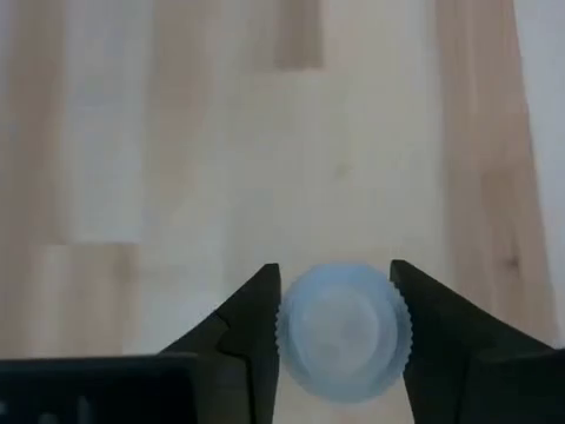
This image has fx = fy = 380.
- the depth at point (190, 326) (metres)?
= 0.164
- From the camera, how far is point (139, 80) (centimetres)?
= 19.0
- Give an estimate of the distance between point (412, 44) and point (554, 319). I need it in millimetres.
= 133
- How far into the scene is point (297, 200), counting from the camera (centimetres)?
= 16.8
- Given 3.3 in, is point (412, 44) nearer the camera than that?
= Nope
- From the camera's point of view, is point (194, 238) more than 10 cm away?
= Yep
